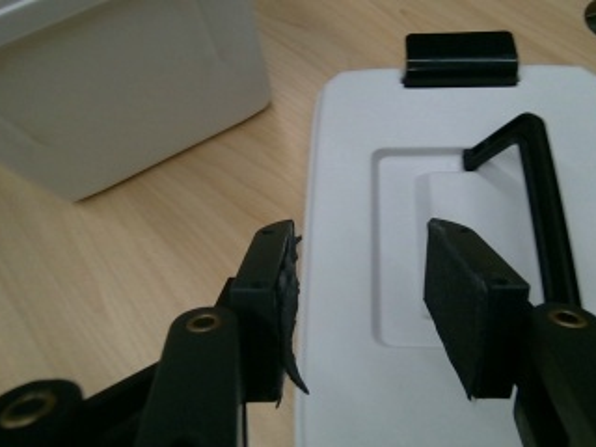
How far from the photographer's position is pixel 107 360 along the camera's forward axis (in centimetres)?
23.2

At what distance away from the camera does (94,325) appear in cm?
24.2

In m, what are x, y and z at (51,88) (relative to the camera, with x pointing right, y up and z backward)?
(-0.114, 0.063, -0.197)

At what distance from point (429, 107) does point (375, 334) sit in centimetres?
13.6

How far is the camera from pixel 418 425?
0.18m

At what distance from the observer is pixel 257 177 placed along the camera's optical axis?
265 mm

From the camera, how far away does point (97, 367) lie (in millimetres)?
232

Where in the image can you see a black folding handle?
(529,187)

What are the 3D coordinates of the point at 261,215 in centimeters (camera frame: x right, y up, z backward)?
(-2.2, 0.5, -25.4)

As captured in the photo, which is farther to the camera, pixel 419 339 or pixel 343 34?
pixel 343 34

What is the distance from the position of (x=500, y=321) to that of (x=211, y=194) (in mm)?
219

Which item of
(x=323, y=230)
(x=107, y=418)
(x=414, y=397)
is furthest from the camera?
(x=323, y=230)

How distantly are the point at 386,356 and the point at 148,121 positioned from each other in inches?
7.27

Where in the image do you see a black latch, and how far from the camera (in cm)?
(462, 56), 22.6 cm

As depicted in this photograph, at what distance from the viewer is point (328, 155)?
234mm

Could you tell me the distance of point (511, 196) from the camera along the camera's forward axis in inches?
8.29

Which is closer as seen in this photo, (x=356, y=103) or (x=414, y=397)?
(x=414, y=397)

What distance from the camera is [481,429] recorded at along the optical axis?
0.17 meters
